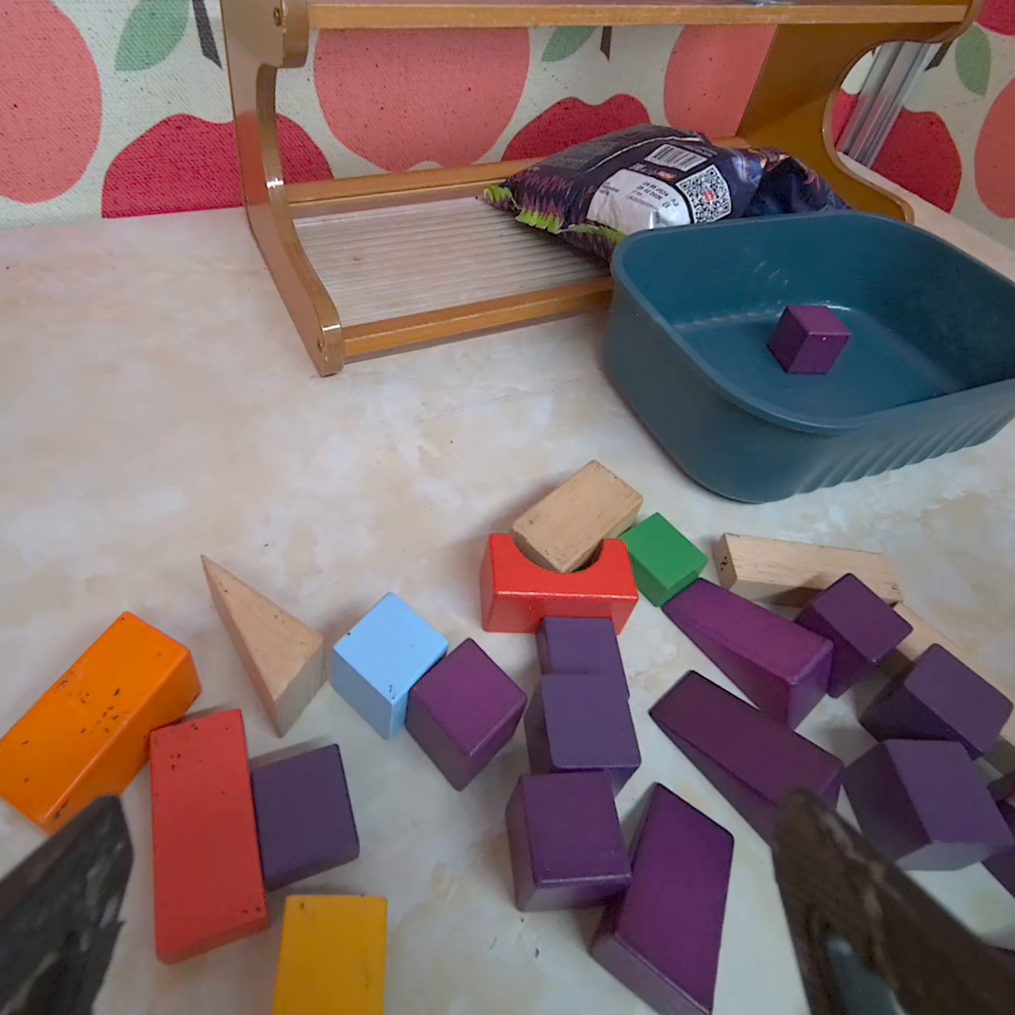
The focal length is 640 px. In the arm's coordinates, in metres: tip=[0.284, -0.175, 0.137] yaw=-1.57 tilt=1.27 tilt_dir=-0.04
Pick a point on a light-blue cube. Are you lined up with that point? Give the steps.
Light-blue cube: at (389, 651)
Going straight down, the gripper lands at: (400, 980)
Gap right in the image ≈ -0.009 m
Gap up in the image ≈ 0.081 m
Image right, in the arm's axes = (cos(yaw), sin(yaw)) = (cos(-1.57), sin(-1.57)) = (0.001, -1.000)
Image up, in the arm's axes = (-sin(yaw), cos(yaw)) = (1.000, 0.001)
Move = gap right × image right + gap up × image up = -0.009 × (0.001, -1.000) + 0.081 × (1.000, 0.001) = (0.081, 0.009) m
Goal = tip + move = (0.284, -0.175) + (0.081, 0.009) = (0.365, -0.166) m
Distance to move = √(0.081² + 0.009²) = 0.081 m
Lined up (within 0.02 m)? 0.081 ≥ 0.02, so no
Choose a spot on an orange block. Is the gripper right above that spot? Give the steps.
Orange block: at (67, 758)
Going straight down, the gripper lands at: (400, 980)
Gap right in the image ≈ -0.102 m
Gap up in the image ≈ 0.044 m
Image right, in the arm's axes = (cos(yaw), sin(yaw)) = (cos(-1.57), sin(-1.57)) = (0.001, -1.000)
Image up, in the arm's axes = (-sin(yaw), cos(yaw)) = (1.000, 0.001)
Move = gap right × image right + gap up × image up = -0.102 × (0.001, -1.000) + 0.044 × (1.000, 0.001) = (0.044, 0.102) m
Goal = tip + move = (0.284, -0.175) + (0.044, 0.102) = (0.328, -0.073) m
Distance to move = √(0.044² + 0.102²) = 0.111 m
Lined up (within 0.02 m)? 0.111 ≥ 0.02, so no
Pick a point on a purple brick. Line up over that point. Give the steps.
Purple brick: at (768, 655)
Going straight down, the gripper lands at: (400, 980)
Gap right in the image ≈ 0.137 m
Gap up in the image ≈ 0.093 m
Image right, in the arm's axes = (cos(yaw), sin(yaw)) = (cos(-1.57), sin(-1.57)) = (0.001, -1.000)
Image up, in the arm's axes = (-sin(yaw), cos(yaw)) = (1.000, 0.001)
Move = gap right × image right + gap up × image up = 0.137 × (0.001, -1.000) + 0.093 × (1.000, 0.001) = (0.093, -0.137) m
Goal = tip + move = (0.284, -0.175) + (0.093, -0.137) = (0.377, -0.312) m
Distance to move = √(0.093² + (-0.137)²) = 0.166 m
Lined up before moving (within 0.02 m)? 0.166 ≥ 0.02, so no
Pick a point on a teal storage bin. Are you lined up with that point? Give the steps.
Teal storage bin: at (957, 347)
Going straight down, the gripper lands at: (400, 980)
Gap right in the image ≈ 0.319 m
Gap up in the image ≈ 0.281 m
Image right, in the arm's axes = (cos(yaw), sin(yaw)) = (cos(-1.57), sin(-1.57)) = (0.001, -1.000)
Image up, in the arm's axes = (-sin(yaw), cos(yaw)) = (1.000, 0.001)
Move = gap right × image right + gap up × image up = 0.319 × (0.001, -1.000) + 0.281 × (1.000, 0.001) = (0.281, -0.319) m
Goal = tip + move = (0.284, -0.175) + (0.281, -0.319) = (0.565, -0.494) m
Distance to move = √(0.281² + (-0.319)²) = 0.425 m
Lined up (within 0.02 m)? 0.425 ≥ 0.02, so no
